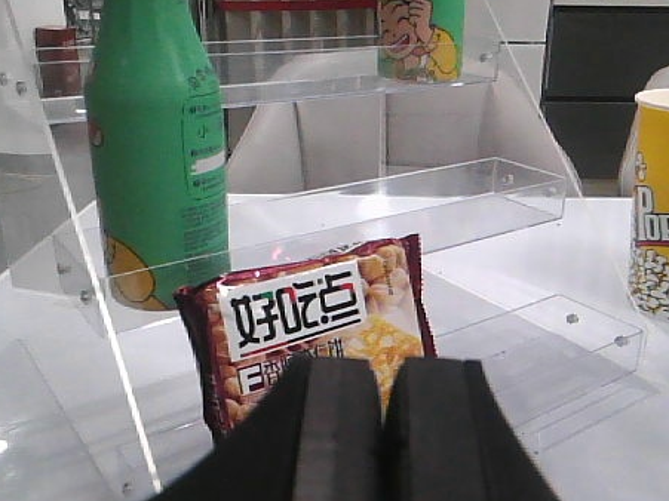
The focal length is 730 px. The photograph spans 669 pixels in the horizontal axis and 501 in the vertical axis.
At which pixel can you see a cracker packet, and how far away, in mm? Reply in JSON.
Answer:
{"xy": [315, 332], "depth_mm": 372}

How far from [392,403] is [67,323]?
0.55m

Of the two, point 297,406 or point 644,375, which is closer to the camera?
point 297,406

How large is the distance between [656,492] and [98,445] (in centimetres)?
32.3

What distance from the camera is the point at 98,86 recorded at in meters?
0.35

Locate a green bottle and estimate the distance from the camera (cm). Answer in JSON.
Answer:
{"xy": [156, 129], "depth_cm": 35.3}

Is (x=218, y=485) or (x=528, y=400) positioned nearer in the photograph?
(x=218, y=485)

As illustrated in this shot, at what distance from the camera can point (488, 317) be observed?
1.976 feet

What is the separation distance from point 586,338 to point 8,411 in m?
0.41

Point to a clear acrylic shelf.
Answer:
(358, 205)

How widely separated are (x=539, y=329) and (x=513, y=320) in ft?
0.08

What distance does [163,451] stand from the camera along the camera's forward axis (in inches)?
17.42

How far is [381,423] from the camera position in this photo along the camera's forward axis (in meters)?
0.10

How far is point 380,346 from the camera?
395 millimetres

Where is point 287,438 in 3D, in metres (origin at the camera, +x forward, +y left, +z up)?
(0.091, 0.006, -0.023)

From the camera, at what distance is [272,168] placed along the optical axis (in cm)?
103.0

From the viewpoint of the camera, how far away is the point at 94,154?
370mm

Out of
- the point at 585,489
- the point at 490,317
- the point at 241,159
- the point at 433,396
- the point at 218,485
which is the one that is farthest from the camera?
the point at 241,159

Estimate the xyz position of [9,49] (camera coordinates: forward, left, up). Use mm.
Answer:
(410, 175, 109)

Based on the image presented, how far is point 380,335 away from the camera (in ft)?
1.29
